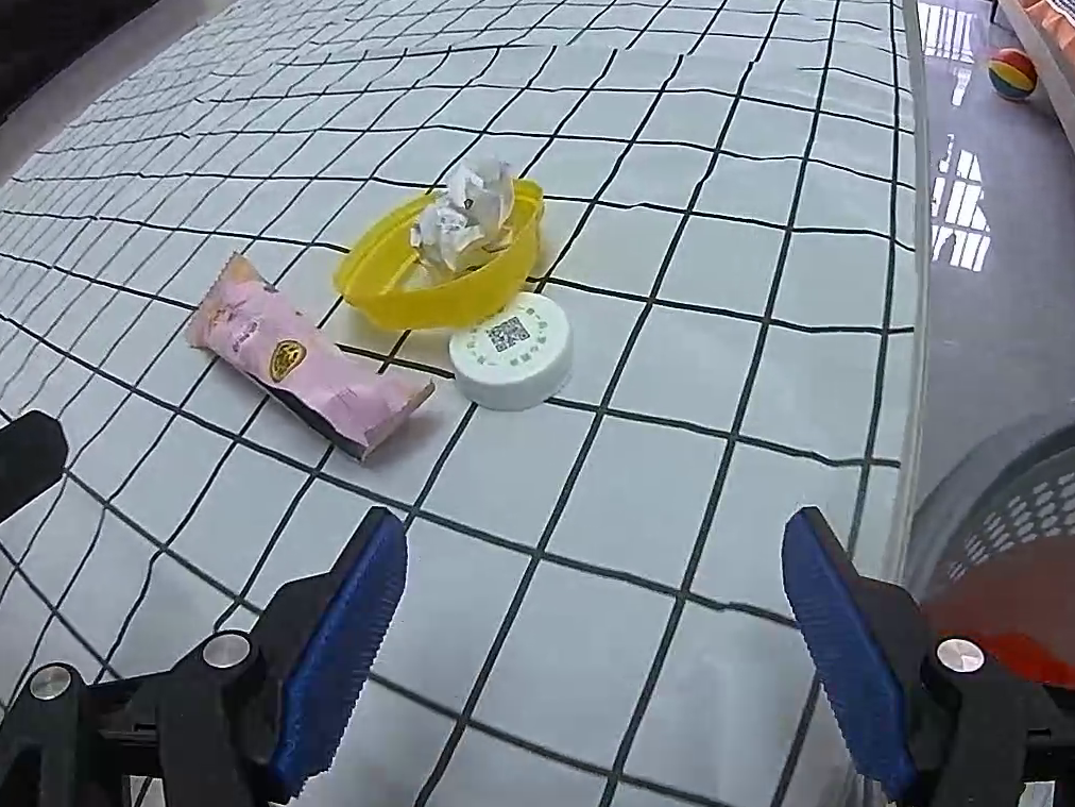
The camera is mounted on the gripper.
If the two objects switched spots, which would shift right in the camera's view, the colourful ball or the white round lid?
the white round lid
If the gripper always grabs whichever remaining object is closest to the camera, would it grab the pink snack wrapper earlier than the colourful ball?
yes
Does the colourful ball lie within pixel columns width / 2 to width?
yes
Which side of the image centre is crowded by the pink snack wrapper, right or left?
left
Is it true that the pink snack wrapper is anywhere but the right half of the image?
yes
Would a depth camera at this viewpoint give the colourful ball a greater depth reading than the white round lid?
yes
